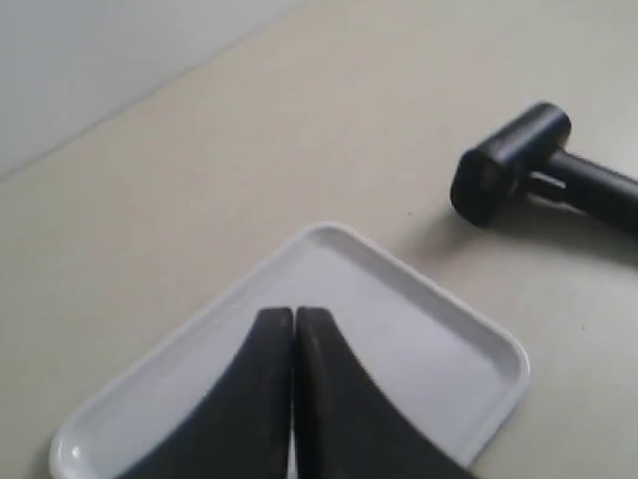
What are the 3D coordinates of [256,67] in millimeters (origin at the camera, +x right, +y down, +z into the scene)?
(-72, -196, 677)

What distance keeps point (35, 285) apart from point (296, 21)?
1.471ft

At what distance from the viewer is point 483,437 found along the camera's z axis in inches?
14.98

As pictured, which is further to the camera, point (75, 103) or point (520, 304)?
point (75, 103)

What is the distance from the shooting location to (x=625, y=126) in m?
0.565

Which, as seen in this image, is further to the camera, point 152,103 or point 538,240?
point 152,103

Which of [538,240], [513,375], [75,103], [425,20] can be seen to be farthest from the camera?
[425,20]

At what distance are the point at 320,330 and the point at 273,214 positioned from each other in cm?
41.6

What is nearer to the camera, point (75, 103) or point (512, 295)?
point (512, 295)

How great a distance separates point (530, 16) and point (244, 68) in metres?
0.339

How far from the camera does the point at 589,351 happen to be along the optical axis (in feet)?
1.373

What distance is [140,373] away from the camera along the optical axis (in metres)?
0.423

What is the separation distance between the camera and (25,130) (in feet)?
1.846

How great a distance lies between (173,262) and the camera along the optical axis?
0.490 m

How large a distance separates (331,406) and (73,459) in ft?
1.160

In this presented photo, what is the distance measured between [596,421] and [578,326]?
68mm

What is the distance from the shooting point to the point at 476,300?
0.449 m

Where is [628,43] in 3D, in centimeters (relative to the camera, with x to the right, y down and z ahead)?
(33.1, -21.0, 65.7)

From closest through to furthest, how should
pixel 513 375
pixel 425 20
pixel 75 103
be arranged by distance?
1. pixel 513 375
2. pixel 75 103
3. pixel 425 20

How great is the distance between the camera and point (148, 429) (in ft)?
1.300

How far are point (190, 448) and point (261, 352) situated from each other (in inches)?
1.05

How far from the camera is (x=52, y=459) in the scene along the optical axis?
0.385m

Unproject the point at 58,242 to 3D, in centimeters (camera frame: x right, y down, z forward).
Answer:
(-22.2, 0.3, 51.3)
